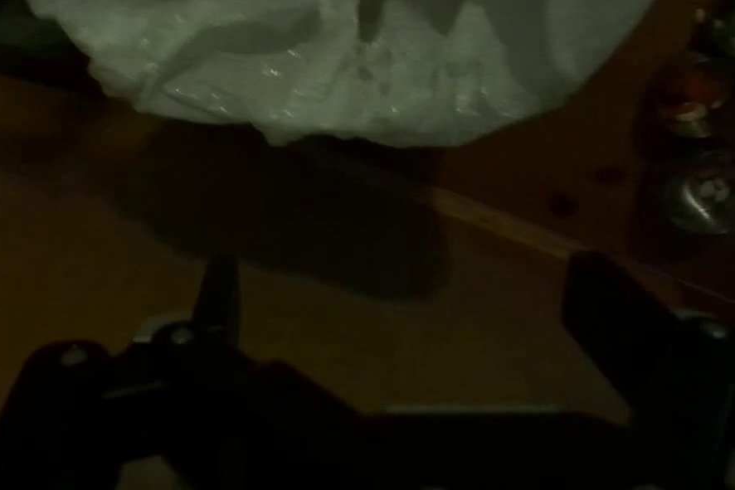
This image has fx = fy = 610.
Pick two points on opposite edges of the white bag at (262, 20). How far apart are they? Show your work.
Actual size ~ 24.2 cm
Endpoints: (53, 20), (640, 20)
Size in pixels = 640 - 53 = 587 px
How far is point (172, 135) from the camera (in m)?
0.556
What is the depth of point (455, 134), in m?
0.259
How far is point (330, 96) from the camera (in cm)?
28.1
